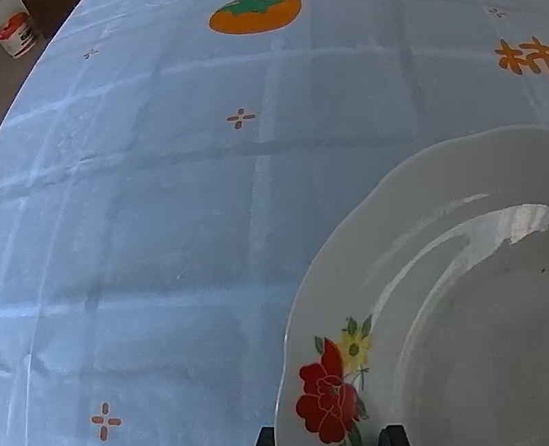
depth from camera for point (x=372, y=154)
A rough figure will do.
262 mm.

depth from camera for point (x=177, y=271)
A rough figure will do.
244 mm.

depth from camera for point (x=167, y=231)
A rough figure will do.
260 mm.

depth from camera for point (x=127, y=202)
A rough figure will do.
280 mm.

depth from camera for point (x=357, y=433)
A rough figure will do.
107 mm.

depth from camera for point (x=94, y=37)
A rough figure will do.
434 mm.

